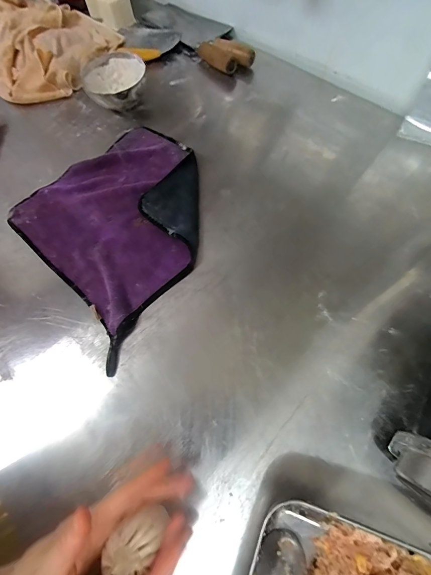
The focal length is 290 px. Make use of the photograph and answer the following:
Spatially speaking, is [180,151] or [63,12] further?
[63,12]

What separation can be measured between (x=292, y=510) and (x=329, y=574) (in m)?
0.052

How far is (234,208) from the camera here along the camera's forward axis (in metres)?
0.451

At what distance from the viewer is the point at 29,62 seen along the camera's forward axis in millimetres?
563

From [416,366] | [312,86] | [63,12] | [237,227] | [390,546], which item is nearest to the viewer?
[390,546]

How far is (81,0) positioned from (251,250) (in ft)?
2.394

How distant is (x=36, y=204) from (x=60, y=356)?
0.260 meters

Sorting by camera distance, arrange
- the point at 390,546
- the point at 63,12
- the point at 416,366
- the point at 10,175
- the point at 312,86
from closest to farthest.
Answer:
the point at 390,546 < the point at 416,366 < the point at 10,175 < the point at 312,86 < the point at 63,12

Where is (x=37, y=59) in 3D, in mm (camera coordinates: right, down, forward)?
(-338, -434, 548)

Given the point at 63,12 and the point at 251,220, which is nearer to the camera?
the point at 251,220

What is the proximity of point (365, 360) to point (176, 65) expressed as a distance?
644 mm

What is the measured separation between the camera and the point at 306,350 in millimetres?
356

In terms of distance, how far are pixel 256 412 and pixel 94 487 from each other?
7.53 inches

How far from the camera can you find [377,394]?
335 millimetres

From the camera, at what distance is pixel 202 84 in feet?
1.882

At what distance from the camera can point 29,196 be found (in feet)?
1.558

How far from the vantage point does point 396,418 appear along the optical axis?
0.323 meters

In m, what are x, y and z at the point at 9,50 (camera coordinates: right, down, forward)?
(-0.415, -0.479, 0.581)

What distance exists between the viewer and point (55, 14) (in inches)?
24.46

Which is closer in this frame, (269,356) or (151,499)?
(151,499)

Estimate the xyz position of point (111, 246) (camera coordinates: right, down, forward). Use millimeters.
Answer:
(-156, -61, 430)

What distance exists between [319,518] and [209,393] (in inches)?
6.44

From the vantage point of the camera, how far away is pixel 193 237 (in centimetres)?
43.3
